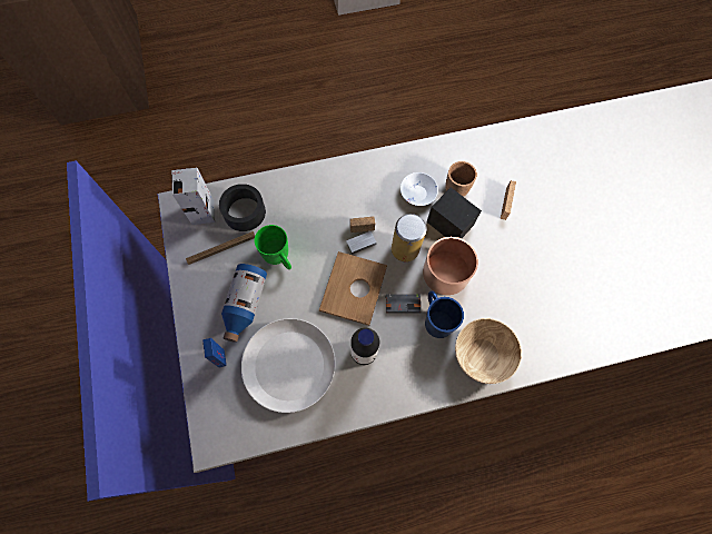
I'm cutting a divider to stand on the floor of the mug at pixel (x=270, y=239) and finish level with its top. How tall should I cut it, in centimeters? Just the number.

6.7

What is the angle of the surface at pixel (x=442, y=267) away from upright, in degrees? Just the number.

90

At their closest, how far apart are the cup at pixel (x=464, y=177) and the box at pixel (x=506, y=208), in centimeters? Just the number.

8.2

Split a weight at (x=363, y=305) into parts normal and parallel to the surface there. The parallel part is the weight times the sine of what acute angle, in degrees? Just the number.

0

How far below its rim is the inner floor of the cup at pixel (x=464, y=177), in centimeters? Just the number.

6.0

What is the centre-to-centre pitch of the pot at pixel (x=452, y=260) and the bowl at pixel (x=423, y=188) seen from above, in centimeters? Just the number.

21.0

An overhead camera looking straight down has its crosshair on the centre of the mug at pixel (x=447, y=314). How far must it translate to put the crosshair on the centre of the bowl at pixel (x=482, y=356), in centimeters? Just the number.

11.3

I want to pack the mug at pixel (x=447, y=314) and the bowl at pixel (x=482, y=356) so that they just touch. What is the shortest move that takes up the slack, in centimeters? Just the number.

0.9

